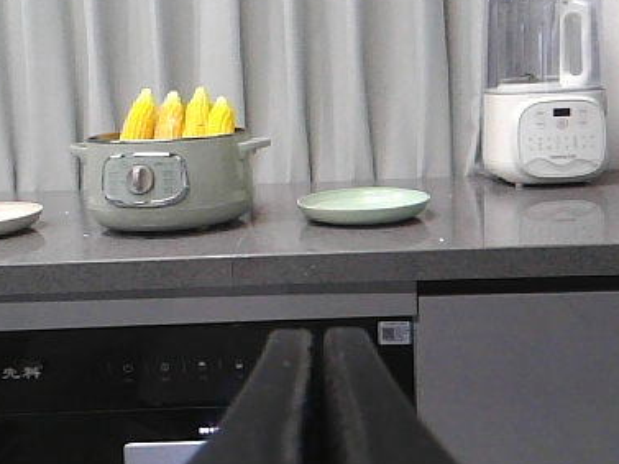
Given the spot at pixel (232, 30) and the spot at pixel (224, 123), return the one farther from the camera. The spot at pixel (232, 30)
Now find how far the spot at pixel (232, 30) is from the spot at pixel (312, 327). Around 2.4 feet
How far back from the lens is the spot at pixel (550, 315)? Around 3.3 feet
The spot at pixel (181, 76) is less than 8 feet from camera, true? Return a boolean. True
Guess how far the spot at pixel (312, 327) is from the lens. Around 3.4 feet
